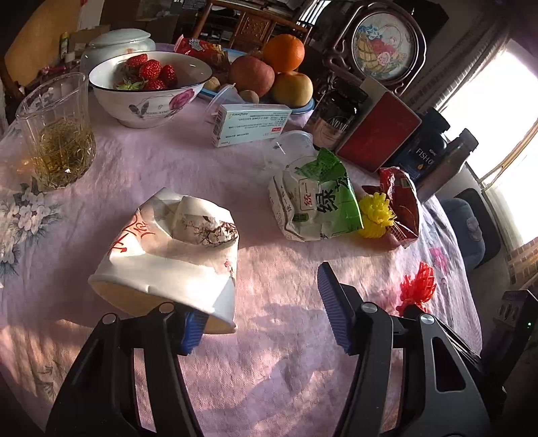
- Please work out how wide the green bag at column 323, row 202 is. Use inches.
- 2.9 inches
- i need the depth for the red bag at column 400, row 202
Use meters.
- 0.237 meters
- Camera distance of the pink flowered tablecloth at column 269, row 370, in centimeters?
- 11.6 centimeters
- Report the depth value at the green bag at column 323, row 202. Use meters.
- 0.165 meters
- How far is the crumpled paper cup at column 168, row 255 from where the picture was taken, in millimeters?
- 91 millimeters
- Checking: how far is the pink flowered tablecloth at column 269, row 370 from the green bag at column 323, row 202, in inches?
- 5.4 inches
